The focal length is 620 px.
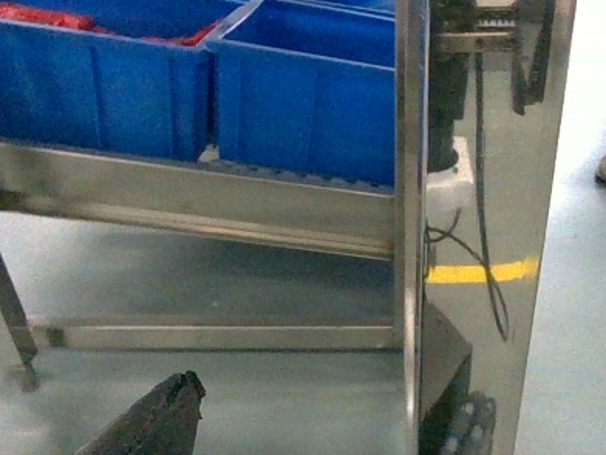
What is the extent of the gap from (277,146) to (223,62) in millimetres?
134

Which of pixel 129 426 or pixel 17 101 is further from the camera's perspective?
pixel 17 101

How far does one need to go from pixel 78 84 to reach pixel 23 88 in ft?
0.257

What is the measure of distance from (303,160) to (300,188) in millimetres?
67

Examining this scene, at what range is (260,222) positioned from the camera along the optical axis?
0.890 meters

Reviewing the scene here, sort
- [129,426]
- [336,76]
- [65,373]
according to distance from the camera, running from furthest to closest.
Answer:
[65,373], [336,76], [129,426]

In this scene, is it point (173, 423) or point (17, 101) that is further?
point (17, 101)

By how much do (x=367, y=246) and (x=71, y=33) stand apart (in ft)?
1.541

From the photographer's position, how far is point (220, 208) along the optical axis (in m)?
0.886

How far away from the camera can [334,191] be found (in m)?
0.843

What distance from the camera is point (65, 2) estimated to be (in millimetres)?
1142

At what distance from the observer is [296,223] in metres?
0.881

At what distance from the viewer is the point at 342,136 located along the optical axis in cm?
87.6

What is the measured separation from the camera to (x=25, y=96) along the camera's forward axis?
900 millimetres

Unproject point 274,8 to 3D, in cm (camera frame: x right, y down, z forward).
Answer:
(-4.7, -37.7, 109.4)

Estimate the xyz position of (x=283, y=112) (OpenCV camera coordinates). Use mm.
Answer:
(-25, -158, 866)

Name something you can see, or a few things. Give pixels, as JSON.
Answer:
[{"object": "steel post", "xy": [411, 254]}]

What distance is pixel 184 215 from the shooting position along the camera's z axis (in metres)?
0.903
